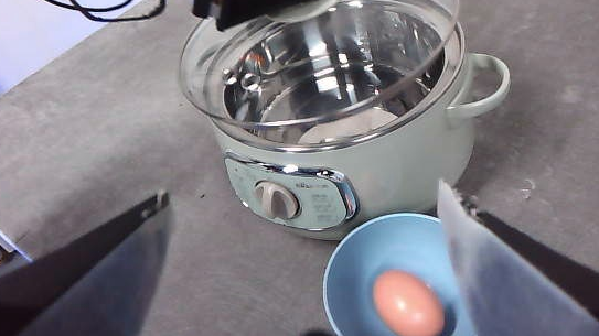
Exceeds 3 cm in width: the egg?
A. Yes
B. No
A
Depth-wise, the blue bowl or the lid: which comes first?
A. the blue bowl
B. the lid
A
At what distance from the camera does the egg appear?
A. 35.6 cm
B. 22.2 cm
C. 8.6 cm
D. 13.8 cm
A
